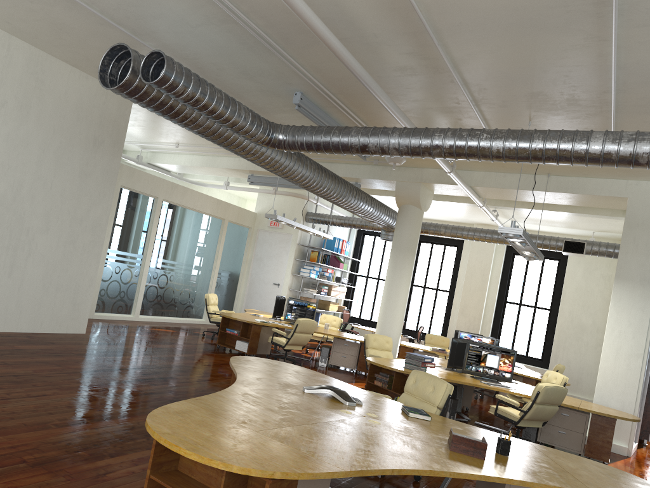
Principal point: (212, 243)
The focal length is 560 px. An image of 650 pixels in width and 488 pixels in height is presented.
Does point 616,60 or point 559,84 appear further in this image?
point 559,84

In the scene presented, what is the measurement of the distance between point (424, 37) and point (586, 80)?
1897mm

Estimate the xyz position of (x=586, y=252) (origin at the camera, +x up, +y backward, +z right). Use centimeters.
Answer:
(-18, -1201, 797)

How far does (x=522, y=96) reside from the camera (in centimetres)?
686

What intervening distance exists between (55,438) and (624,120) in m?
7.50

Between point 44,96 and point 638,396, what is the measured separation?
1056 cm

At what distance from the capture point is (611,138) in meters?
5.34

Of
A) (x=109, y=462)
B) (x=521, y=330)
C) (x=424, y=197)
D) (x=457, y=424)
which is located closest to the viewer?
(x=109, y=462)

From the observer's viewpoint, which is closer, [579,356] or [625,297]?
[625,297]

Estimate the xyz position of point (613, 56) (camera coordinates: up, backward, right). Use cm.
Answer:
(178, -537, 383)

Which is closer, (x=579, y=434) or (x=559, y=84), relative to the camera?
(x=559, y=84)

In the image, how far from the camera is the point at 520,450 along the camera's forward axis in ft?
14.5

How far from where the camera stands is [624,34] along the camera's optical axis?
16.6ft

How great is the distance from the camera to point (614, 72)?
5670 mm

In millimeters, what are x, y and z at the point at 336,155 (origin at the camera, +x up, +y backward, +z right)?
(1849, -11841, 2612)

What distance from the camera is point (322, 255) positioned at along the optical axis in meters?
16.8

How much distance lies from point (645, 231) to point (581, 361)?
7.41 m

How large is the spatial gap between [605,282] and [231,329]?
10745 millimetres

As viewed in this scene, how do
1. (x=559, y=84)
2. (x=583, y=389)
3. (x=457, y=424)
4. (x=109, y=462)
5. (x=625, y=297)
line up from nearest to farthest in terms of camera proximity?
(x=109, y=462), (x=457, y=424), (x=559, y=84), (x=625, y=297), (x=583, y=389)

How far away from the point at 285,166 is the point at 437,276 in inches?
680

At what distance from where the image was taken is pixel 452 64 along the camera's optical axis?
6.36m

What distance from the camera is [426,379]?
584 cm

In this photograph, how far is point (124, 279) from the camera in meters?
13.2
